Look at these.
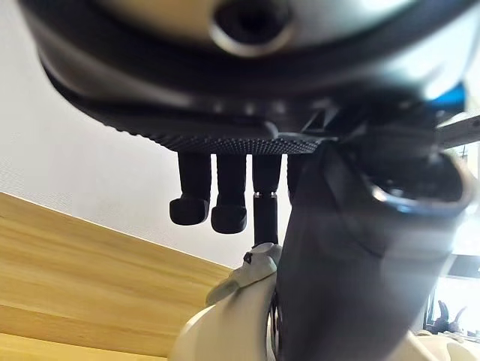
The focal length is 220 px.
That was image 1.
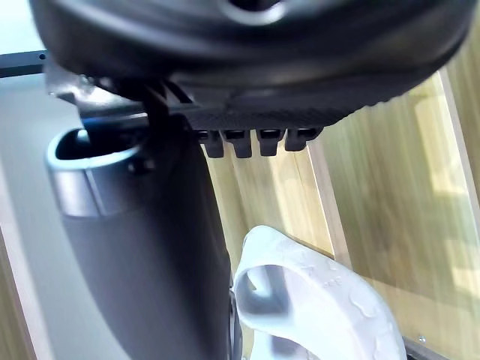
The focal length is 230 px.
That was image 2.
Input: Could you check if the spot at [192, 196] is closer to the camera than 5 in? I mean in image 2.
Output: yes
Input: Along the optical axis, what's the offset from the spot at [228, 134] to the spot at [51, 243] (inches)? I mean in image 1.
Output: roughly 2.8 in
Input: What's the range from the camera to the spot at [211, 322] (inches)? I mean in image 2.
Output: roughly 2.7 in
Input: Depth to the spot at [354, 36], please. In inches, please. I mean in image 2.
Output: roughly 1.7 in
